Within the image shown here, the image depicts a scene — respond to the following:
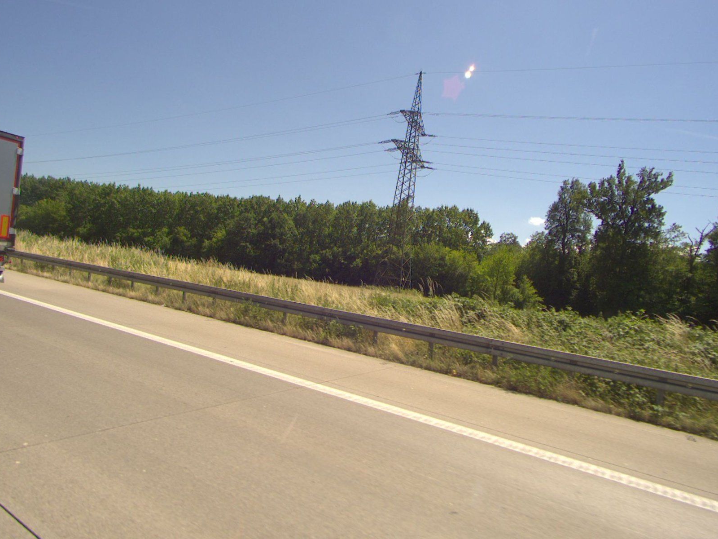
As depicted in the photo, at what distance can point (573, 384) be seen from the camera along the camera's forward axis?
298 inches

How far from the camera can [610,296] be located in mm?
76917

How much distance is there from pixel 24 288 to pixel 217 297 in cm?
556

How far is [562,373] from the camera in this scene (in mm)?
8012

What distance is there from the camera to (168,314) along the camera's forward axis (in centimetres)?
1104

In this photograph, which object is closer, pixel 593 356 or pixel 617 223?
pixel 593 356

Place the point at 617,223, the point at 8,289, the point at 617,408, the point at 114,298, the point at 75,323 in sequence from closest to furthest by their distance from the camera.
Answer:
the point at 617,408, the point at 75,323, the point at 8,289, the point at 114,298, the point at 617,223

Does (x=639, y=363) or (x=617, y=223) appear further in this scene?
(x=617, y=223)

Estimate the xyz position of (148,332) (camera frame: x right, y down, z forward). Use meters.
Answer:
(-4.00, 1.14, 8.33)

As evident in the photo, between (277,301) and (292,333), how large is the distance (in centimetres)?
120

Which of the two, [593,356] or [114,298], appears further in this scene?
[114,298]

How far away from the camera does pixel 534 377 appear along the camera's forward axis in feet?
26.2

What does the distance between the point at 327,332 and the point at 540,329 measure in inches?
204

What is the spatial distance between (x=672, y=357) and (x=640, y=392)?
1.75m

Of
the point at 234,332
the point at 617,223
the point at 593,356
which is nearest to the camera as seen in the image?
the point at 593,356

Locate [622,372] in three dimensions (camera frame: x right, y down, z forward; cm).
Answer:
(444, 167, 748)

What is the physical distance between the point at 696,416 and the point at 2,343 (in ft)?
33.4

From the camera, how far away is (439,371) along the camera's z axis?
850 centimetres

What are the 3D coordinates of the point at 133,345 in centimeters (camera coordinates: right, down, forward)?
(-358, 117, 696)

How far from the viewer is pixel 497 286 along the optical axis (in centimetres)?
8017

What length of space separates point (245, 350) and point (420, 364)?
11.1 feet

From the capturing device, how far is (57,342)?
6.52 m

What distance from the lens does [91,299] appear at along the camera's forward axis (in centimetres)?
1195
